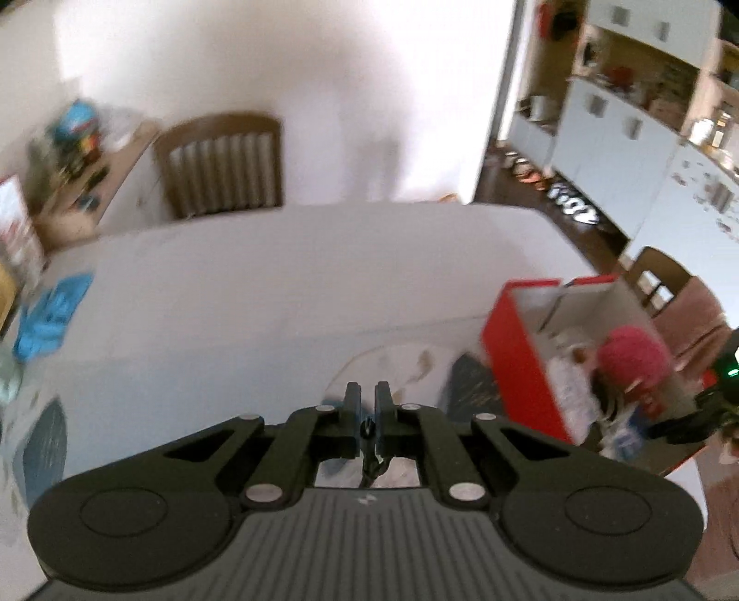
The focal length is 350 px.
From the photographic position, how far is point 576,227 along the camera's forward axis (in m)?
2.050

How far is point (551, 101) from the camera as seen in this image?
7.116 ft

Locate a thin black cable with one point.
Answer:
(370, 458)

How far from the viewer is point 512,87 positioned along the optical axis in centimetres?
233.9

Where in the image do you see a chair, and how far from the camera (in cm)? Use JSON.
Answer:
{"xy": [221, 162], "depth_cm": 104.8}

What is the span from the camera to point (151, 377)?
0.379 metres

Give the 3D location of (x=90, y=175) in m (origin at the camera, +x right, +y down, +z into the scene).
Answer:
(-0.782, -0.375, 0.684)

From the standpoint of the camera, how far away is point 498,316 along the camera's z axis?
40.2cm

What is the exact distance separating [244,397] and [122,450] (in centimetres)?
17.5

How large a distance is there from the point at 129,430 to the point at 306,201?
1.153 metres

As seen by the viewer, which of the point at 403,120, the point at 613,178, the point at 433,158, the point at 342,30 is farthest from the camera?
the point at 613,178

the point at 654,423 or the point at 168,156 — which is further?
the point at 168,156

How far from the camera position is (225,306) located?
463 mm

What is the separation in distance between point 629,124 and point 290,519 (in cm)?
242.8

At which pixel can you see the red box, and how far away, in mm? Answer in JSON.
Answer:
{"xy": [521, 365], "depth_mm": 348}

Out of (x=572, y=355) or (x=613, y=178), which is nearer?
(x=572, y=355)

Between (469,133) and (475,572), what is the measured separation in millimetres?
1481

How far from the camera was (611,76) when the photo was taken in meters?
1.588

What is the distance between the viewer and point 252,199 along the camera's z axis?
116.9 centimetres

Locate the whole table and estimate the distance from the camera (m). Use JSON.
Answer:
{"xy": [287, 277], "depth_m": 0.506}

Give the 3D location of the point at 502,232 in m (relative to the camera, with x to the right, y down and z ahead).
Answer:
(0.260, -0.147, 0.620)
